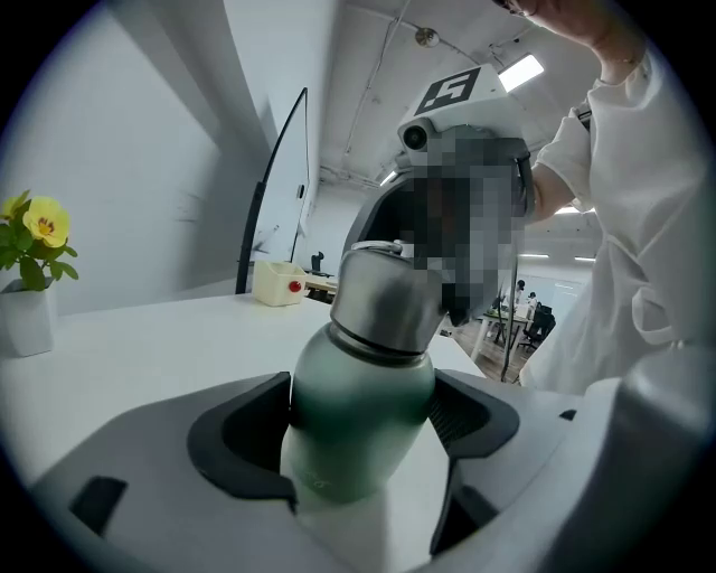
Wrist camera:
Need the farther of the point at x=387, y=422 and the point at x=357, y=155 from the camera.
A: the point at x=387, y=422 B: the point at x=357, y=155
B
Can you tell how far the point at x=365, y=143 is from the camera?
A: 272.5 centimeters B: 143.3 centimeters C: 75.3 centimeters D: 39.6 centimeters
A
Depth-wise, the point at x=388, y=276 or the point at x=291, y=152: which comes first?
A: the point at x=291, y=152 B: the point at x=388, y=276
B
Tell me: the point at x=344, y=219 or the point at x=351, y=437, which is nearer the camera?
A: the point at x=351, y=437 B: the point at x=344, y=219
A
